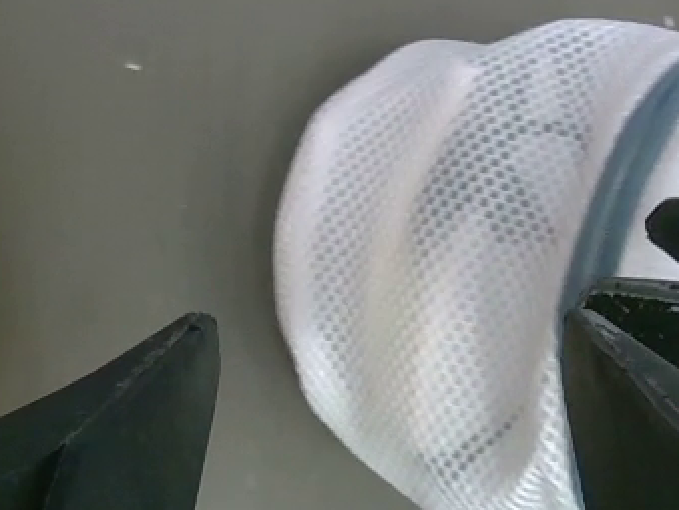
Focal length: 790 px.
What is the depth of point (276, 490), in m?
0.295
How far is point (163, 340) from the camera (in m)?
0.128
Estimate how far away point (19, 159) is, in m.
0.263
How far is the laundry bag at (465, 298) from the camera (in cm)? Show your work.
Physical size: about 16.7 cm
Opposite edges: (373, 468), (616, 22)
Apparent size = sqrt((616 - 373)^2 + (468 - 22)^2) = 508 px
Distance = focal length * physical size / apparent size = 790 * 16.7 / 508 = 26.0 cm
